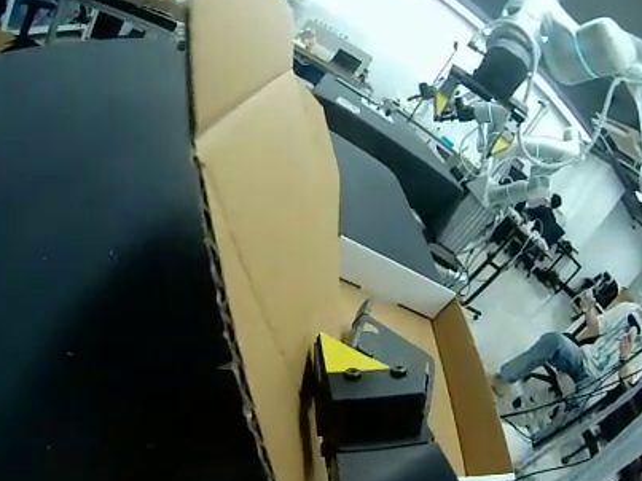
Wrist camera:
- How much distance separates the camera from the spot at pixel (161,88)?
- 42.2 centimetres
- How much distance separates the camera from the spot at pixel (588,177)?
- 413.1 centimetres
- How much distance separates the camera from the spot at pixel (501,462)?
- 17.4 centimetres
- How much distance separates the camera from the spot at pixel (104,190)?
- 21.8 centimetres
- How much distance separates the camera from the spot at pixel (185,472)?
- 11.8 centimetres
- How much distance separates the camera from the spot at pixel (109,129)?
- 27.7 centimetres
